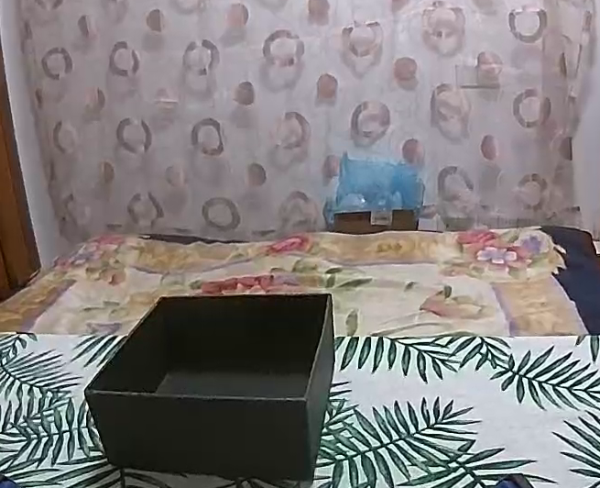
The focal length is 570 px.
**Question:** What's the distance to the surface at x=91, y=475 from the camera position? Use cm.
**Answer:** 30.3

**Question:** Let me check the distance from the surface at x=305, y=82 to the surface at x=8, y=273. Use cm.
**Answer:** 128.4

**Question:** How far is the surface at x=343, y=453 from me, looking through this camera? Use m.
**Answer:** 0.313

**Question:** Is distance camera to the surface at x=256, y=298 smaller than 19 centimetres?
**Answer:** No

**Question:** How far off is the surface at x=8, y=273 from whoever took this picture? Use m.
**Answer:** 1.433

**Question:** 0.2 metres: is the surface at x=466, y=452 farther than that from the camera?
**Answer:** Yes

